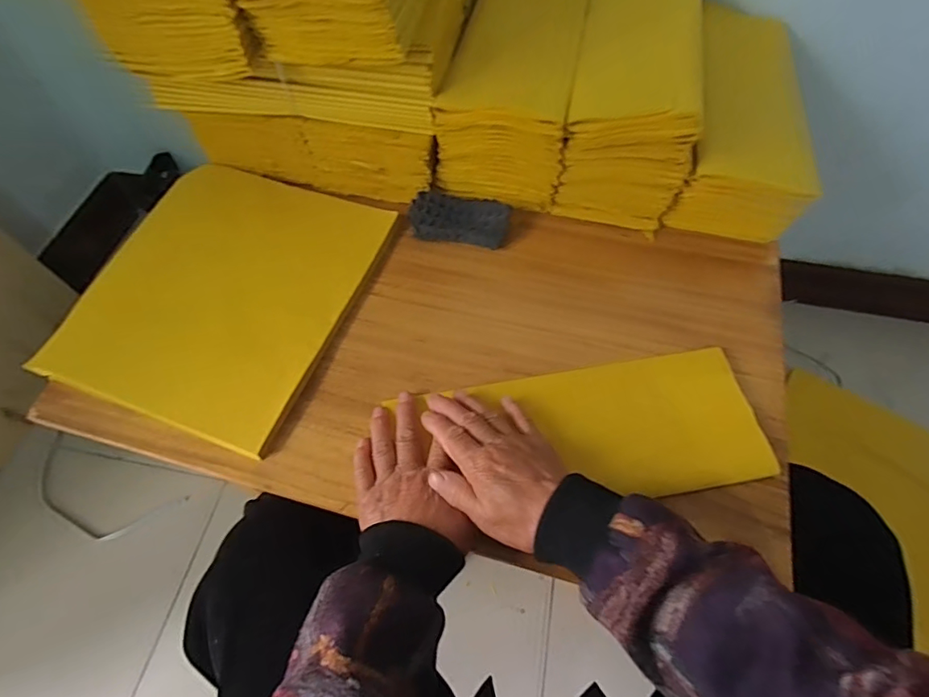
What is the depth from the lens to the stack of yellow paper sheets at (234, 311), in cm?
51.0
